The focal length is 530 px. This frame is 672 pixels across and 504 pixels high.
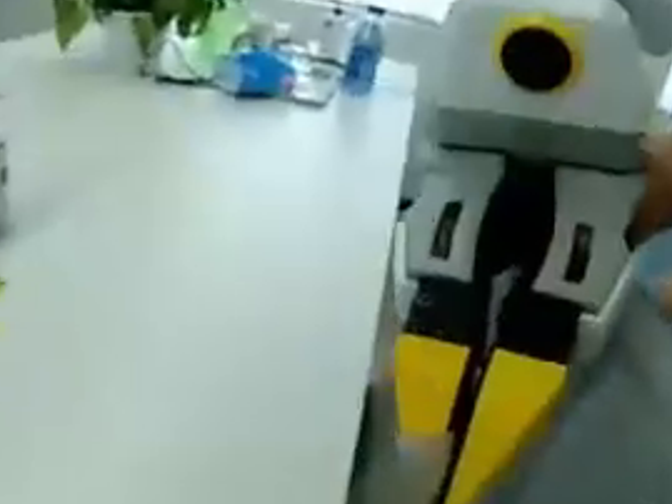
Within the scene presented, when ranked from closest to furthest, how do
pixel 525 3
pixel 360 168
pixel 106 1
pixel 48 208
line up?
pixel 525 3
pixel 48 208
pixel 360 168
pixel 106 1

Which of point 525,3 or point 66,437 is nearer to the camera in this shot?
point 525,3

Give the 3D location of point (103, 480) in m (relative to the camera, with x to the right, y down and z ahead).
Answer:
(-0.120, 0.112, 0.232)

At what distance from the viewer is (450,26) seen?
0.154 m

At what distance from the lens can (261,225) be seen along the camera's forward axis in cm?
50.2

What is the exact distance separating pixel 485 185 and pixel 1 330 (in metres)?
0.314

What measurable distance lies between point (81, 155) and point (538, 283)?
1.903ft

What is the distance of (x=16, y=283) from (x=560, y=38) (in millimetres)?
383

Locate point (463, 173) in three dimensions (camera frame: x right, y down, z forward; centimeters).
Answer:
(4.4, -2.8, 18.1)

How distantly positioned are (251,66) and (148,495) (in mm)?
787

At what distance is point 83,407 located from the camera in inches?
10.61

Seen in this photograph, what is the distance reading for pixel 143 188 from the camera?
0.527m

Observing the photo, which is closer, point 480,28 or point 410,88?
point 480,28

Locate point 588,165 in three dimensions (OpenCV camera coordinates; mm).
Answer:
(86, -32, 168)

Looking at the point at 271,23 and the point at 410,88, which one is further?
the point at 410,88

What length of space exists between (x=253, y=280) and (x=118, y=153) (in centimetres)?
30.4

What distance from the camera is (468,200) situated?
0.568ft

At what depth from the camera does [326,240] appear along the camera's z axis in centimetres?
50.4

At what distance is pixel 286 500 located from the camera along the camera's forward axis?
248 mm

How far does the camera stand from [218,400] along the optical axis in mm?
299

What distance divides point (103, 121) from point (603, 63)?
71.4cm

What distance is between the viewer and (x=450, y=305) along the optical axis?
149 mm

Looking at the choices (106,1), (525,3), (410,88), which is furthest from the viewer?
(410,88)
